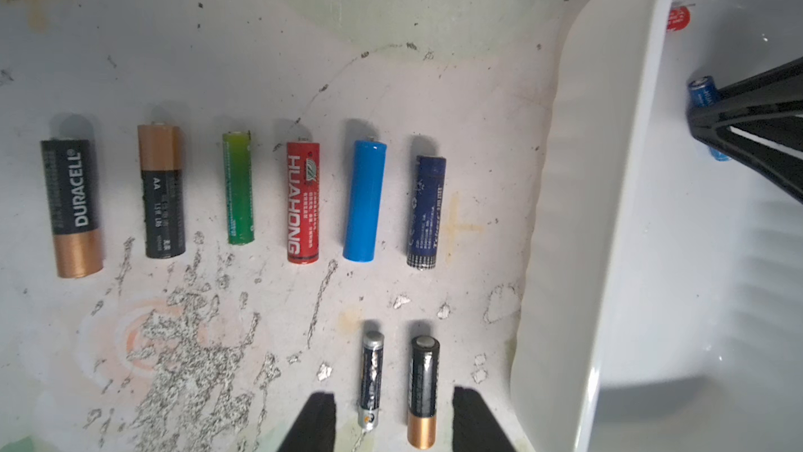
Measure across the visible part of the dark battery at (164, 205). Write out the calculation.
Physical size: about 4.8 cm
Edge pixels: (159, 124), (168, 257)
Size in the image = sqrt((168 - 159)^2 + (257 - 124)^2) = 133 px
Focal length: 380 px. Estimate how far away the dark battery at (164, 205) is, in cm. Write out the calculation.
Depth = focal length * physical size / size in the image = 380 * 4.8 / 133 = 13.7 cm
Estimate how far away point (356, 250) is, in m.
0.162
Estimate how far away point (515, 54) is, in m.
0.177
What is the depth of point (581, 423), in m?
0.127
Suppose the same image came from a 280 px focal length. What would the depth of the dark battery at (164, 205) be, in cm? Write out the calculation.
Depth = focal length * physical size / size in the image = 280 * 4.8 / 133 = 10.1 cm
